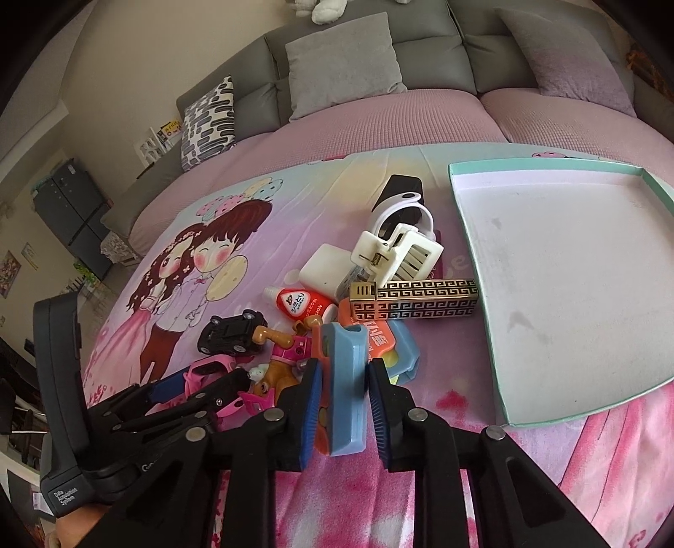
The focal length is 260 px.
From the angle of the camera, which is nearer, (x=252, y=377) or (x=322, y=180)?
(x=252, y=377)

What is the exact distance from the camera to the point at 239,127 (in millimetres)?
927

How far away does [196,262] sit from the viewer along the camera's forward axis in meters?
0.339

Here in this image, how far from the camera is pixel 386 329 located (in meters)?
0.158

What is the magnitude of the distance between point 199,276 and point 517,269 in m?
0.360

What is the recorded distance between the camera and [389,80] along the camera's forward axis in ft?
1.866

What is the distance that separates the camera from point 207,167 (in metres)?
0.838

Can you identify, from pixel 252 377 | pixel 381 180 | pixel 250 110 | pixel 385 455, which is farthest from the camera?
pixel 250 110

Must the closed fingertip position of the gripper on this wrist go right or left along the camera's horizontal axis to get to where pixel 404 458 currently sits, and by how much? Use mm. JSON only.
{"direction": "right", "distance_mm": 17}

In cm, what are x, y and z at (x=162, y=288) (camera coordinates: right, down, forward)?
(-28.3, -1.4, 34.0)

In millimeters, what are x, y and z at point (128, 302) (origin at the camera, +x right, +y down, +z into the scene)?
(-406, 8, 370)

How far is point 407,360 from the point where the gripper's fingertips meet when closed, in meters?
0.039

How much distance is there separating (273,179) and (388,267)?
359 mm

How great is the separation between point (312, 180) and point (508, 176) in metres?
0.261

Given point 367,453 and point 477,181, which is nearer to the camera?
point 367,453

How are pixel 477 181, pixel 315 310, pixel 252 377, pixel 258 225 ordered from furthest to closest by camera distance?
1. pixel 258 225
2. pixel 477 181
3. pixel 315 310
4. pixel 252 377

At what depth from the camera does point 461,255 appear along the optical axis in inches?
7.38

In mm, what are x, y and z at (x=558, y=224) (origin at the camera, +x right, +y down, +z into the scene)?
(190, -64, 160)

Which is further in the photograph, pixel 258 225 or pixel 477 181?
pixel 258 225

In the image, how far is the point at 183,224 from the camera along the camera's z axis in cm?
45.3

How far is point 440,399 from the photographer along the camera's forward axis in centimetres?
13.5

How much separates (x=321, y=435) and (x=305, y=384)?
1.69 inches

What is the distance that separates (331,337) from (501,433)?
8.5 centimetres

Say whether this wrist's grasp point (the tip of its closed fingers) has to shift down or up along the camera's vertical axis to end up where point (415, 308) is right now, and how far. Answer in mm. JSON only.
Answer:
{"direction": "up", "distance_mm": 30}

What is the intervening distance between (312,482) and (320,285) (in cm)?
14.0

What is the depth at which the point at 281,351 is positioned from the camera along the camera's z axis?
0.163 metres

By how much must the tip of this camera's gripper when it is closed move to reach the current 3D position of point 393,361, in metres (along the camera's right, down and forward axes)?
(0.029, 0.000, 0.016)
